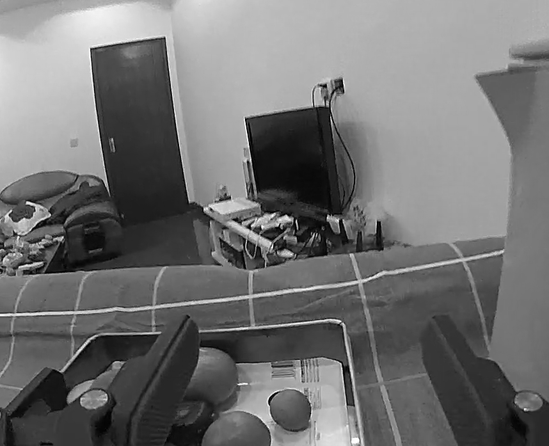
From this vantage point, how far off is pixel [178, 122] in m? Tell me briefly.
The estimated depth of pixel [178, 122] from the camera is 4.47 m.
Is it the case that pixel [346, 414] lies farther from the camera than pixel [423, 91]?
No.
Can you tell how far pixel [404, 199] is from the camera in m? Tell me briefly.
Pixel [404, 199] is at a depth of 1.42 m.
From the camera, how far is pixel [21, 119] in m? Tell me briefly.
The z-distance from the camera to pixel [21, 119] is 3.59 m.
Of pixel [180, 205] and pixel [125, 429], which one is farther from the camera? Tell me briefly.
Of pixel [125, 429] and pixel [180, 205], the more remote from the camera is pixel [180, 205].
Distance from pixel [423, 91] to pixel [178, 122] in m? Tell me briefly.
Taking depth into account, pixel [178, 122] and pixel [423, 91] are 3.73 m apart.
